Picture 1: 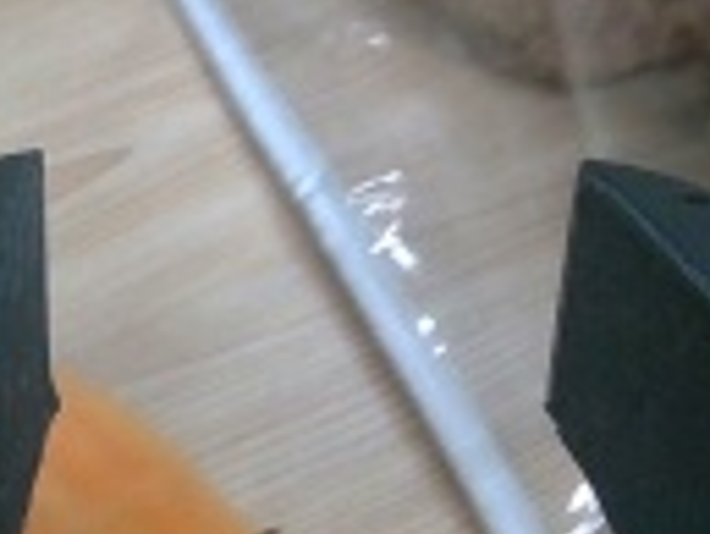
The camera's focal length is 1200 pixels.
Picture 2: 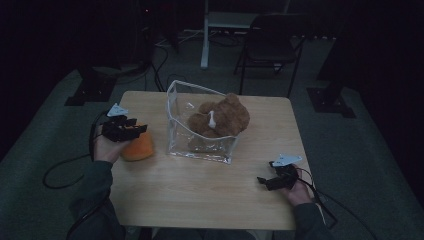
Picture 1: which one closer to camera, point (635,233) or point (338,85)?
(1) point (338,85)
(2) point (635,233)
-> 2
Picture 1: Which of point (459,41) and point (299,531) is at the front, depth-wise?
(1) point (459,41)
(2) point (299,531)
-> 2
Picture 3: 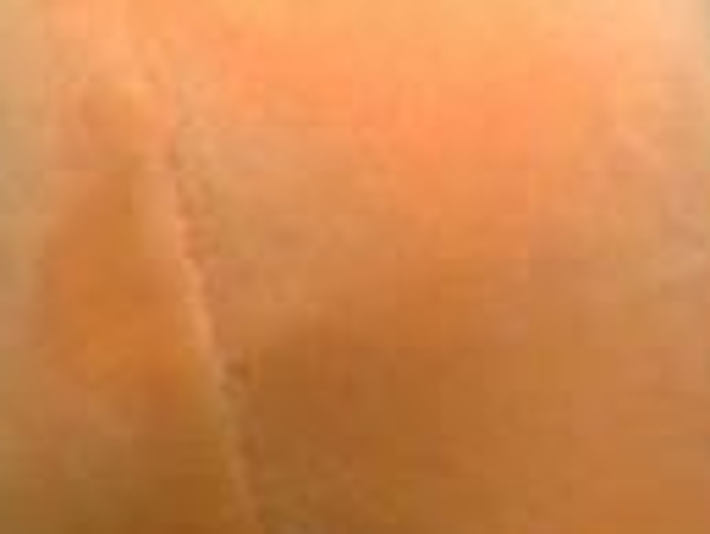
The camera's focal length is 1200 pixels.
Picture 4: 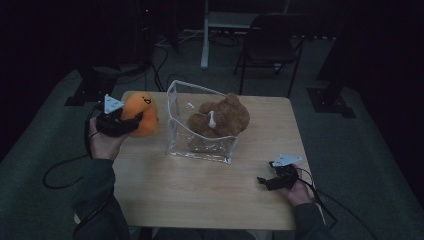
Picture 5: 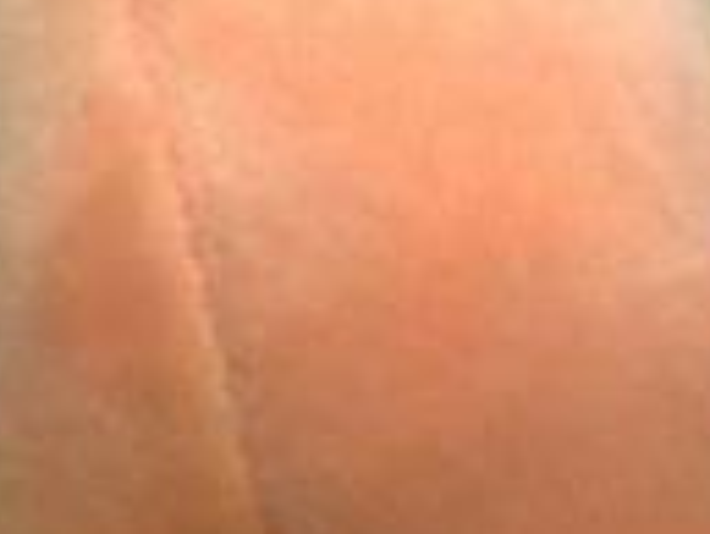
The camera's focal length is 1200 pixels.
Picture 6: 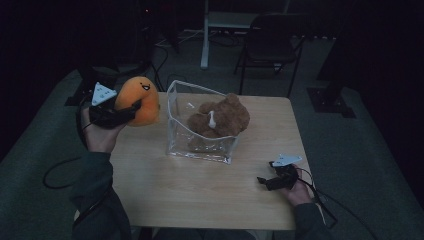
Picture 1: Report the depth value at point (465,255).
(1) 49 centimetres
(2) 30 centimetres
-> 2
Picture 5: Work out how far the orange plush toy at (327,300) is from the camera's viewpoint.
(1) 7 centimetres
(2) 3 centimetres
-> 1
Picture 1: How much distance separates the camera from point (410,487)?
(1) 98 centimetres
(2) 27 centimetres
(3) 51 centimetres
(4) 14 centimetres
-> 2
